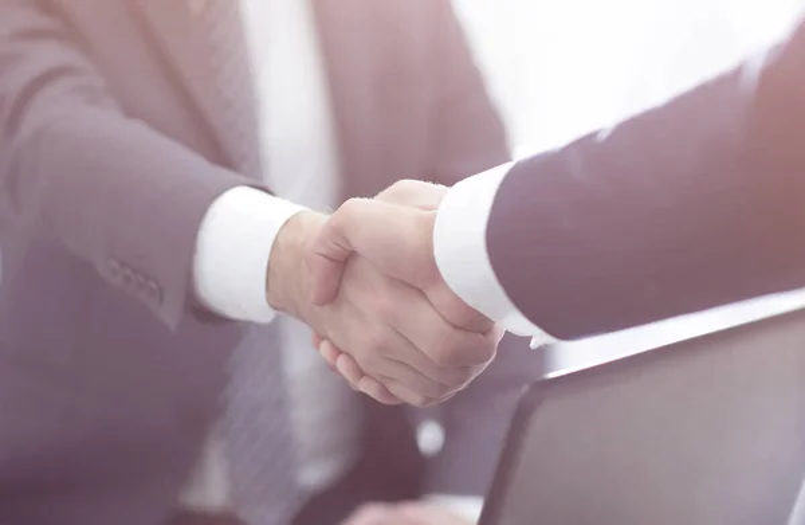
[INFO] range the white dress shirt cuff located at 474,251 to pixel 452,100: 30.9 centimetres
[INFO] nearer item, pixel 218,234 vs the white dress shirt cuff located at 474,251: the white dress shirt cuff located at 474,251
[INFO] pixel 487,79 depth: 92.9 centimetres
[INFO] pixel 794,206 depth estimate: 58.7 centimetres
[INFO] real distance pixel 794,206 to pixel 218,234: 35.0 centimetres
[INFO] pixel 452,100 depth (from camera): 94.1 centimetres
